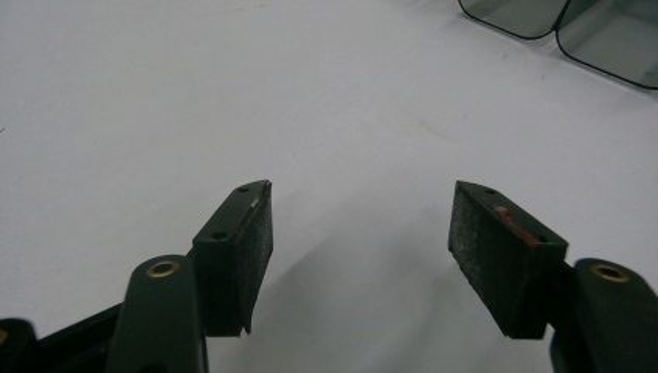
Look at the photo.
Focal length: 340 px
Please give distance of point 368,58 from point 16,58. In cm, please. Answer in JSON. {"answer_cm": 21.6}
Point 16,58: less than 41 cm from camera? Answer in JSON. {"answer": true}
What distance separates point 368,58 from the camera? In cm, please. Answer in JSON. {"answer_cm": 18.5}
